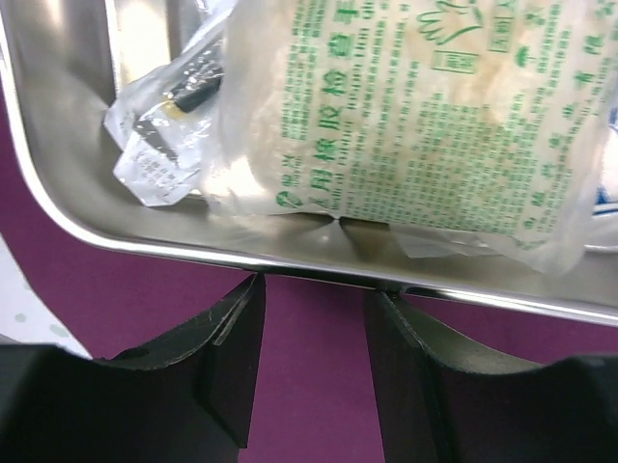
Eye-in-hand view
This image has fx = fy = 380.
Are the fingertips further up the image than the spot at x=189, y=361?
yes
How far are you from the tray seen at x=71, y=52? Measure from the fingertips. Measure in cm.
12.6 cm
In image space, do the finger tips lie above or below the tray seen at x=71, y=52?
below
